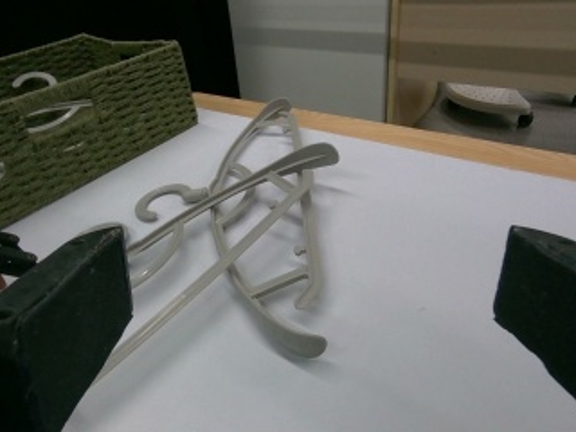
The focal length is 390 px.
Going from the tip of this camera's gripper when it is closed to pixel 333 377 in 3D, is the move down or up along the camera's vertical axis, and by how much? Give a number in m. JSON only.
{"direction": "down", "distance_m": 0.094}

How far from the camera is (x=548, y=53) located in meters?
1.160

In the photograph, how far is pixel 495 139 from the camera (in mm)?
1608

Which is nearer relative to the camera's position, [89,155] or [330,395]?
[330,395]

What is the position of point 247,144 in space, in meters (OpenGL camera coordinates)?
(-0.054, 0.093, -0.514)

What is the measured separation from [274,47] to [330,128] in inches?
47.80

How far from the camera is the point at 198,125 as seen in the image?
1.934 feet

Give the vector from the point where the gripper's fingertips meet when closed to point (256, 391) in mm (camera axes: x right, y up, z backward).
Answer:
(-25, -103, -130)

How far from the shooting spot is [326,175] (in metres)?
0.435

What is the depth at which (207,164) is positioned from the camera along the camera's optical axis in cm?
48.5

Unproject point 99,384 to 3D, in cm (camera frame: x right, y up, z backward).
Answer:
(-12.5, -11.2, -25.5)

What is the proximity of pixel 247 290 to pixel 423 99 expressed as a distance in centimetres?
174.4

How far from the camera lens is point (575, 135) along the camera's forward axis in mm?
1552

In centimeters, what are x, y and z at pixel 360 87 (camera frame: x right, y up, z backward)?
(28.2, 50.0, -152.7)

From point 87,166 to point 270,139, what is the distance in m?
0.232

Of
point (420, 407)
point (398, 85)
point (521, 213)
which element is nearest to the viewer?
point (420, 407)

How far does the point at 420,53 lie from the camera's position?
135.9cm

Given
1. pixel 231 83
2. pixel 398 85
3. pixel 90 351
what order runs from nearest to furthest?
pixel 90 351, pixel 398 85, pixel 231 83

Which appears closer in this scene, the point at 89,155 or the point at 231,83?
the point at 89,155

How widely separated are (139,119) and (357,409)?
1.443 feet

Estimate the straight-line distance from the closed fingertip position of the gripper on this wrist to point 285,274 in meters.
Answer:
0.196

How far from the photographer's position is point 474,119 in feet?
5.796

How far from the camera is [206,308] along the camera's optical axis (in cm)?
29.9

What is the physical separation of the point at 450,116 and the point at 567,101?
505 millimetres

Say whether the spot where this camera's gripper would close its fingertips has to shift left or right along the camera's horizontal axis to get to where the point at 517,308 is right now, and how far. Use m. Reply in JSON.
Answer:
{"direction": "right", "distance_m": 0.046}

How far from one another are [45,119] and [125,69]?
0.365 ft

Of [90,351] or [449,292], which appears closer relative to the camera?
[90,351]
